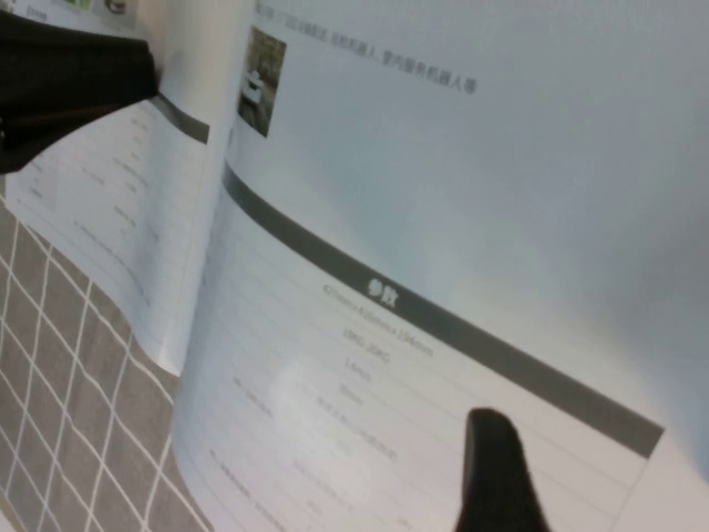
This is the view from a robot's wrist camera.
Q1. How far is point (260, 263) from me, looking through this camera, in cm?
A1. around 20.8 centimetres

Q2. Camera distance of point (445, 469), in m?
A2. around 0.172 metres

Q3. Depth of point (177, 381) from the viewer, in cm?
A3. around 32.1 centimetres

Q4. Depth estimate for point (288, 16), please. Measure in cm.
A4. around 19.0 centimetres

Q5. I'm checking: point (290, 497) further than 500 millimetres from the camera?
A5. no

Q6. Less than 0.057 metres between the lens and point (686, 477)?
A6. no

